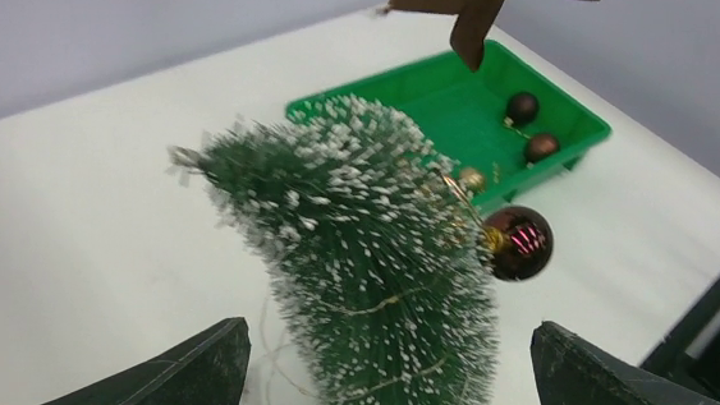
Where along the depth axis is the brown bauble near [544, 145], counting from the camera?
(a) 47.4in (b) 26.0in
b

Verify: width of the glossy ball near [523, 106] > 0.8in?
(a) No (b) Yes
b

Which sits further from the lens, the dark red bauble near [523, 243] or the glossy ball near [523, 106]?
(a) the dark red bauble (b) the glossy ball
b

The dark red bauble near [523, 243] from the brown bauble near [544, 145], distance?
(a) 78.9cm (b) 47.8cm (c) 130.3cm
b

